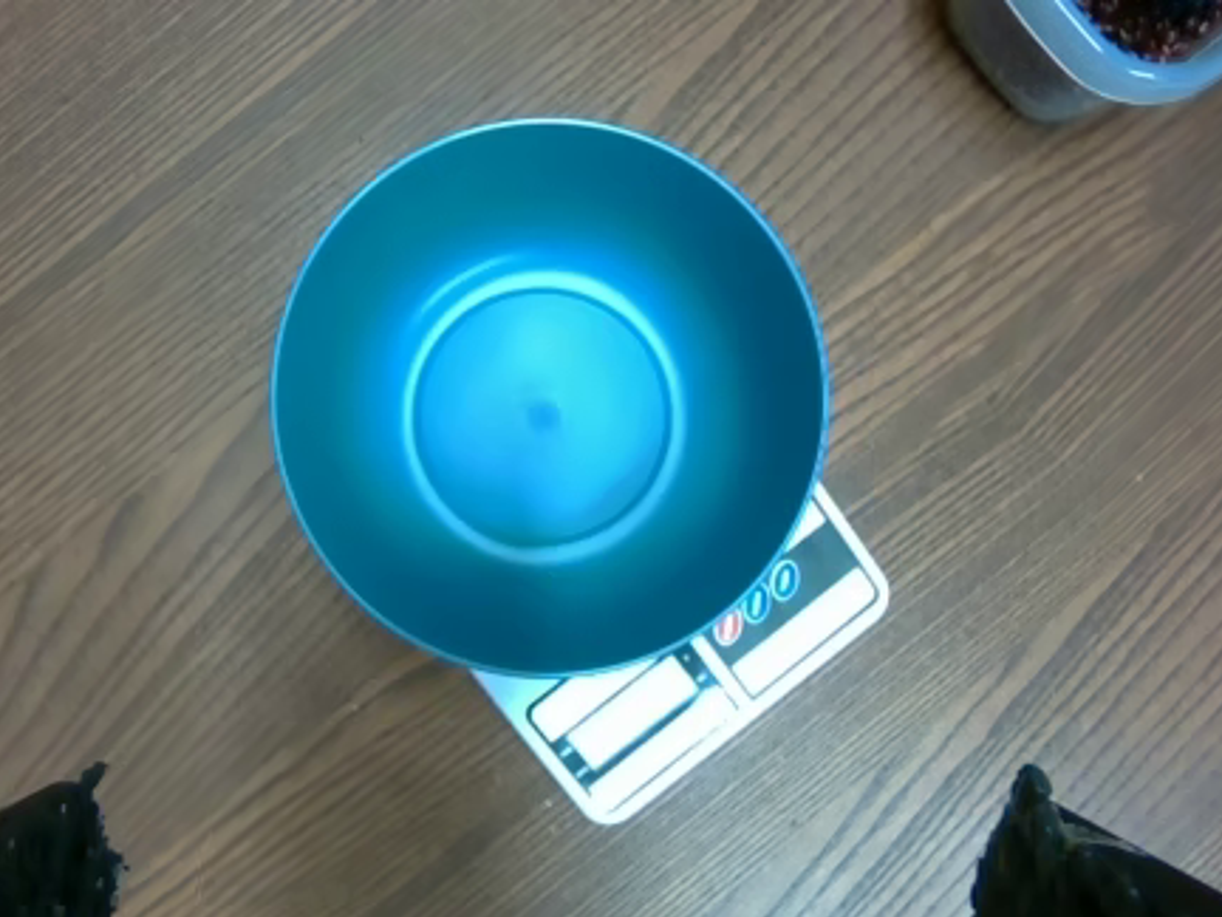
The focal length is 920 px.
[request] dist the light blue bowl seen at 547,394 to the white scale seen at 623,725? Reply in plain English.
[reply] The distance is about 0.132 m.
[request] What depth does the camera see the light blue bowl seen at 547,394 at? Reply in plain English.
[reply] That's 0.340 m.
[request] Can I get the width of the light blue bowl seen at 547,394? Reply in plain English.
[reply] About 0.166 m, judging by the image.
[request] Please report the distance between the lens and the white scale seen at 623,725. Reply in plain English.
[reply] The camera is 0.361 m from the white scale seen at 623,725.
